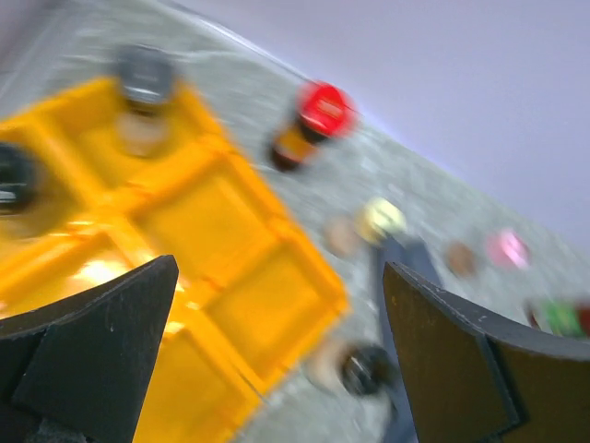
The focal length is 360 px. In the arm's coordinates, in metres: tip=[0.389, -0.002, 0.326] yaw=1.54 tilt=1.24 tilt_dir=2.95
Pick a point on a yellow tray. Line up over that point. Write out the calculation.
Yellow tray: pixel (259, 295)
Going straight down, the gripper lands at: (187, 309)
Offset right in the picture: about 0.100 m
Offset up in the picture: about 0.028 m
Picture right, in the arm's axes = (cos(yaw), sin(yaw)) = (cos(1.54), sin(1.54)) = (0.031, 1.000)
Picture up, in the arm's axes = (-sin(yaw), cos(yaw)) = (-1.000, 0.031)
Move = offset right * picture right + offset up * picture up = 0.100 * (0.031, 1.000) + 0.028 * (-1.000, 0.031) = (-0.025, 0.101) m
Goal = tip + move = (0.389, -0.002) + (-0.025, 0.101) = (0.364, 0.099) m
Distance to move = sqrt((-0.025)^2 + 0.101^2) = 0.104 m
Lined up before the move (within 0.02 m)? 0.104 >= 0.02, so no
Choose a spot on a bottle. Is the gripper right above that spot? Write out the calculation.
Bottle: pixel (324, 114)
Going straight down, the gripper lands at: (187, 309)
Offset right in the picture: about 0.119 m
Offset up in the picture: about 0.215 m
Picture right, in the arm's axes = (cos(yaw), sin(yaw)) = (cos(1.54), sin(1.54)) = (0.031, 1.000)
Picture up, in the arm's axes = (-sin(yaw), cos(yaw)) = (-1.000, 0.031)
Move = offset right * picture right + offset up * picture up = 0.119 * (0.031, 1.000) + 0.215 * (-1.000, 0.031) = (-0.211, 0.126) m
Goal = tip + move = (0.389, -0.002) + (-0.211, 0.126) = (0.178, 0.124) m
Distance to move = sqrt((-0.211)^2 + 0.126^2) = 0.246 m
Lined up (within 0.02 m)? 0.246 >= 0.02, so no
